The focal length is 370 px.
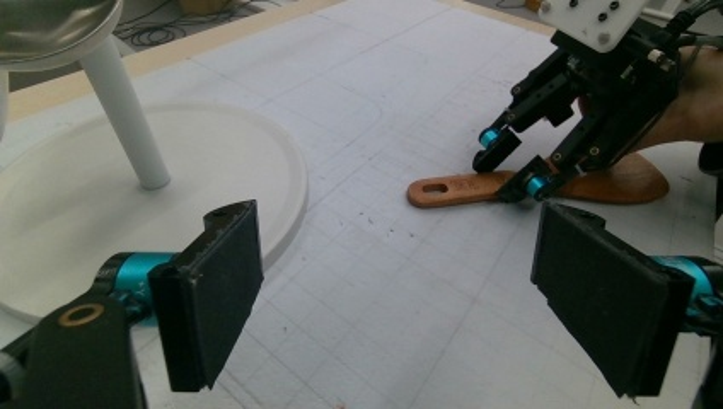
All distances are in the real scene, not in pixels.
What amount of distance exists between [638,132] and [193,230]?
0.953 ft

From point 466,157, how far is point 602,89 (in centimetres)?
11.1

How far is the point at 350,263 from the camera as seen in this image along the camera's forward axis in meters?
0.236

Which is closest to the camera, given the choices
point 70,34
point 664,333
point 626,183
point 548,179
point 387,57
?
point 664,333

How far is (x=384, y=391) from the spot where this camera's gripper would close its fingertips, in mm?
112

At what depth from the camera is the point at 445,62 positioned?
448 mm

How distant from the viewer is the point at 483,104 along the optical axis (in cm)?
38.4

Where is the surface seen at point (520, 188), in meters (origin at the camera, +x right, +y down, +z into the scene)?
(0.116, -0.011, 0.269)

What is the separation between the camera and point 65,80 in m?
0.359

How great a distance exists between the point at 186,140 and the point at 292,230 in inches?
4.88

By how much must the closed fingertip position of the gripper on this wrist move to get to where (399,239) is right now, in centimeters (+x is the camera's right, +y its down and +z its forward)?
(1.6, 1.7, 13.9)

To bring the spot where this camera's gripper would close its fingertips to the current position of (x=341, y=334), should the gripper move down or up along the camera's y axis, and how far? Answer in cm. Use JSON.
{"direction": "down", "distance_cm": 6.5}

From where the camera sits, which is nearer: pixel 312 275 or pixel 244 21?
pixel 312 275

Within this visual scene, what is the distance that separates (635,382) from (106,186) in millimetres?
292

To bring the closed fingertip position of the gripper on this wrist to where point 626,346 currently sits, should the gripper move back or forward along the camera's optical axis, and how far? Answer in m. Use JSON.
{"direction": "back", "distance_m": 0.043}

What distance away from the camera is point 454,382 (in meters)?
0.190

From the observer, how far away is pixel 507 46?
49.4 cm

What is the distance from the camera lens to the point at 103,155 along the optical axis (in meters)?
0.271

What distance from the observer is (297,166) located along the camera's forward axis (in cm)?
28.1

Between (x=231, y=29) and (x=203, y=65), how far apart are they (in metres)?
0.116

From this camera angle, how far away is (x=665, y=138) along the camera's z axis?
251mm

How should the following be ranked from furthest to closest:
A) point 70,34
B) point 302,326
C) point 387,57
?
1. point 387,57
2. point 302,326
3. point 70,34

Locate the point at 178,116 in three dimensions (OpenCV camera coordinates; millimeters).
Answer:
(-156, -74, 312)

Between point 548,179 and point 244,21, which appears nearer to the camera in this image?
point 548,179

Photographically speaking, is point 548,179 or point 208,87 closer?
point 548,179

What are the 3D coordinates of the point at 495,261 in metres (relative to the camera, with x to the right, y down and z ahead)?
(0.089, 0.038, 0.246)

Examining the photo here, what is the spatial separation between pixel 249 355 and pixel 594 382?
0.183m
